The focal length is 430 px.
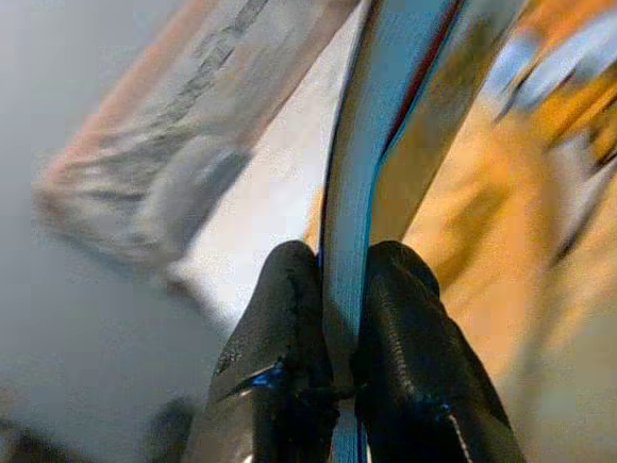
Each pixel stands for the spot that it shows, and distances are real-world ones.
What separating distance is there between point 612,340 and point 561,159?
0.438ft

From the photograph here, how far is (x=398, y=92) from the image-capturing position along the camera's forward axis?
6.8 centimetres

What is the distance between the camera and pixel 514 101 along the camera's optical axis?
36.1cm

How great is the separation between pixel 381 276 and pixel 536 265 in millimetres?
210

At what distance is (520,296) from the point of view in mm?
241

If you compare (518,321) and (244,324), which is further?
(518,321)

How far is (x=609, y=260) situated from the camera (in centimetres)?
21.7

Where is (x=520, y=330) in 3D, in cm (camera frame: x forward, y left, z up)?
(23.0, -11.3, -5.3)

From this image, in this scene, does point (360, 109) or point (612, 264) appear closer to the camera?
point (360, 109)

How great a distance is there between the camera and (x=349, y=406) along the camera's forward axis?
7.3cm

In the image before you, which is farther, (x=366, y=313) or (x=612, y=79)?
(x=612, y=79)

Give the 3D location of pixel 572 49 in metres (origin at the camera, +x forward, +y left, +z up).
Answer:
(0.345, -0.212, 0.146)

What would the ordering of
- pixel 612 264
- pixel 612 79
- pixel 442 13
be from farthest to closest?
1. pixel 612 79
2. pixel 612 264
3. pixel 442 13

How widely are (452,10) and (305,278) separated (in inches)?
1.95

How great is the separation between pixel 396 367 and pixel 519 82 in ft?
1.268

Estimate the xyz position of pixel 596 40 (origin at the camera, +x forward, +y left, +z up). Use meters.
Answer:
(0.329, -0.219, 0.145)

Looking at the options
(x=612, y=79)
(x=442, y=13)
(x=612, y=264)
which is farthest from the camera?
(x=612, y=79)

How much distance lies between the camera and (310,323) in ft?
0.220

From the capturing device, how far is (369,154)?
0.069 metres

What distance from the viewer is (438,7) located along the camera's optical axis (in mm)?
65

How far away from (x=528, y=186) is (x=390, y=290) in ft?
0.840

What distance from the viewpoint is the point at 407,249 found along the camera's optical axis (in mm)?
79
